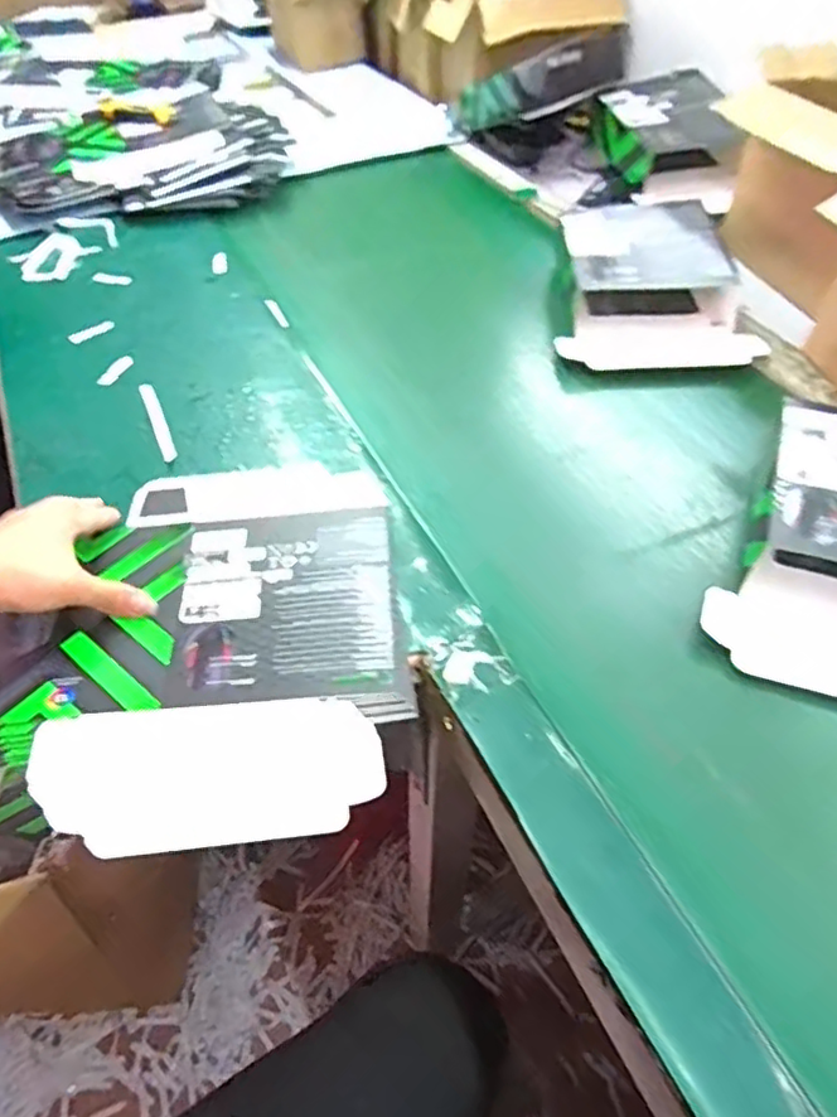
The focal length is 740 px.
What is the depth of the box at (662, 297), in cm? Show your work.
Opposite edges: (555, 346), (768, 347)
Real span: about 22.7 cm
Apparent span = sqrt((768 - 555)^2 + (347 - 346)^2) = 213 px
Depth = focal length * real span / apparent span = 740 * 22.7 / 213 = 78.9 cm
